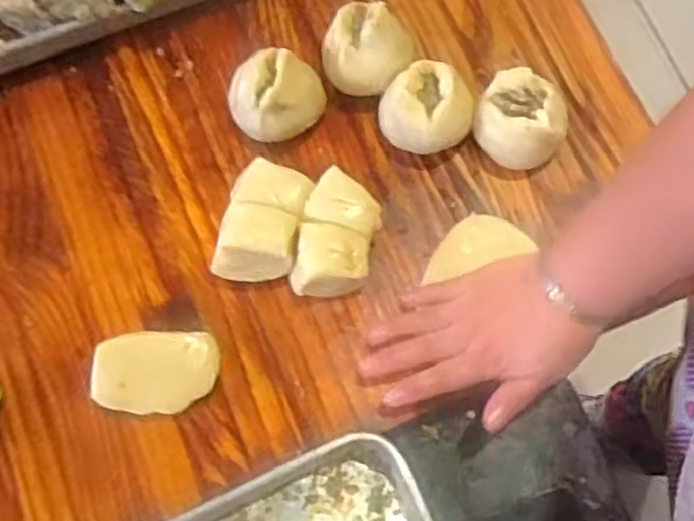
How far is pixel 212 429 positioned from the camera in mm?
555

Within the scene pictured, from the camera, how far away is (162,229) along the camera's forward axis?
1.971 feet

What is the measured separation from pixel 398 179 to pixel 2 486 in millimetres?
381

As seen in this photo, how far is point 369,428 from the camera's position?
541 millimetres

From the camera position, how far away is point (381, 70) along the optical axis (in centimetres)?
57.7

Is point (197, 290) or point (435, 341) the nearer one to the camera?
point (435, 341)

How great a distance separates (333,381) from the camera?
0.555 meters

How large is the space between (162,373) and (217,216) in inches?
5.33

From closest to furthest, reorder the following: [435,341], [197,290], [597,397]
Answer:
1. [435,341]
2. [197,290]
3. [597,397]

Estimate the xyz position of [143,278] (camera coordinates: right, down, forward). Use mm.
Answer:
(-162, 14, 591)

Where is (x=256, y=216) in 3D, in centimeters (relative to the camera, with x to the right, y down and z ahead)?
(-6.7, -3.3, 54.8)

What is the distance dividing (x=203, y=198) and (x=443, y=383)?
25.3cm

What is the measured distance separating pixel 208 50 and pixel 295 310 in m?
0.249

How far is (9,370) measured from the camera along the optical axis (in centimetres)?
57.7

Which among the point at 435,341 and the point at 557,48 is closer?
the point at 435,341

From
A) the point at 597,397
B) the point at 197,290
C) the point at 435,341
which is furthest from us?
the point at 597,397

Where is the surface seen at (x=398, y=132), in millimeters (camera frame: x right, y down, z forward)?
(42, -102, 565)

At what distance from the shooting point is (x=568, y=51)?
24.26 inches

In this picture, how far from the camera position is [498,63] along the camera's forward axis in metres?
0.619

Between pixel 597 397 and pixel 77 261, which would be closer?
pixel 77 261

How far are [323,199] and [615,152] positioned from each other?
0.254 meters

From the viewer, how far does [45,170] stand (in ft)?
2.038

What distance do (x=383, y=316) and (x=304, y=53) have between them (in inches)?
9.84
